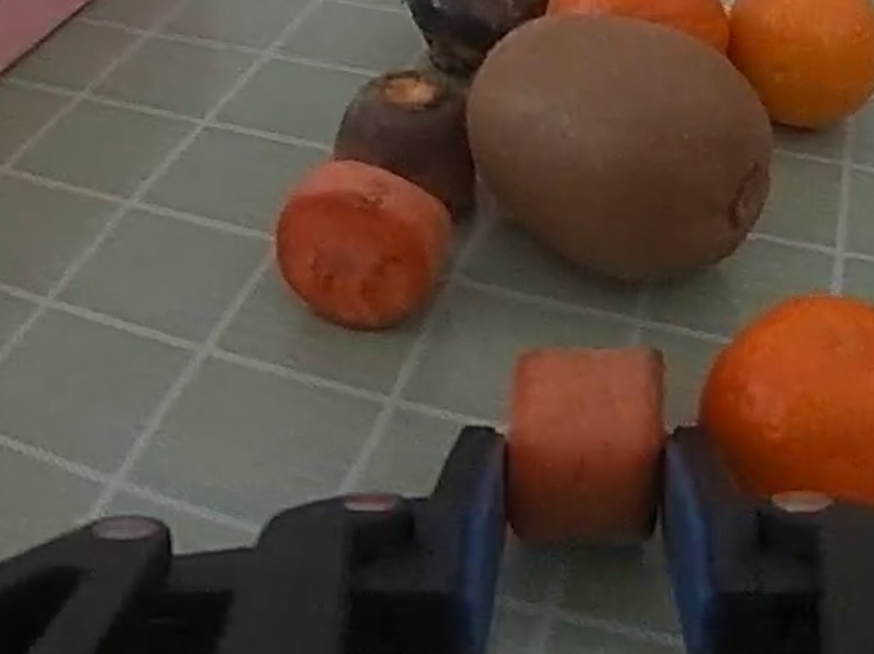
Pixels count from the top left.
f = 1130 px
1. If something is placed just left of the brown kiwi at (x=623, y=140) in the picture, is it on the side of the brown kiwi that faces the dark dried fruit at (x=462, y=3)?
Yes
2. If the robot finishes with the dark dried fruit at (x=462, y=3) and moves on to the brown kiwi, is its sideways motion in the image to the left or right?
Right
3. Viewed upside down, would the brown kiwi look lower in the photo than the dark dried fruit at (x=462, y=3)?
No
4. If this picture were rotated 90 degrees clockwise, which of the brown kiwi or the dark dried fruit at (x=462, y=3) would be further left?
The brown kiwi
